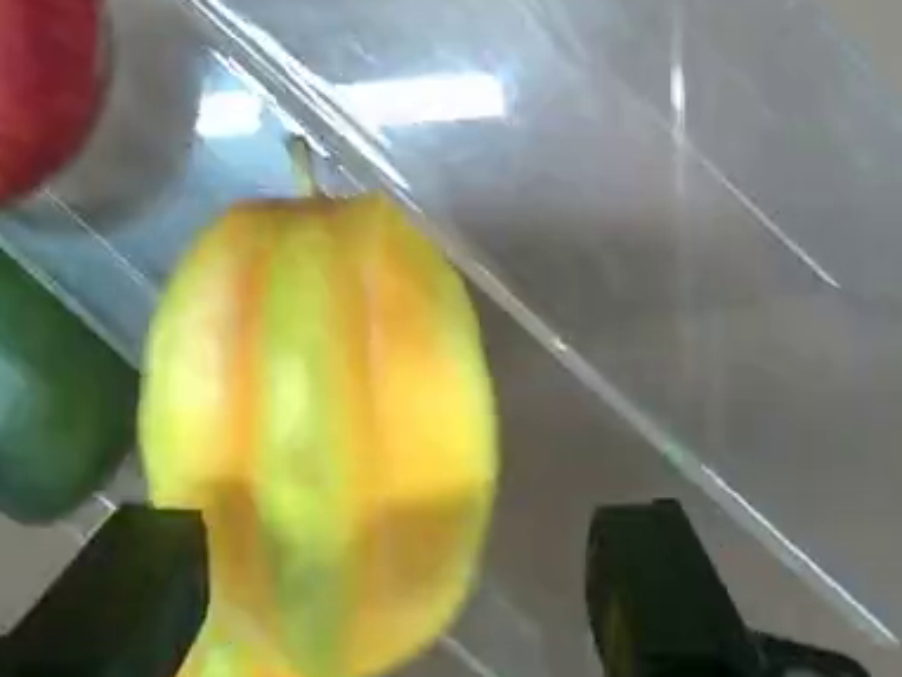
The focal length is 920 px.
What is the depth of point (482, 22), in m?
0.307
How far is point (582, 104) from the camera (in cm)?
30.9
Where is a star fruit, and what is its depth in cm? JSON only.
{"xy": [319, 432], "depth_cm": 16.8}
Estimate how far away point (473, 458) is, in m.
0.183
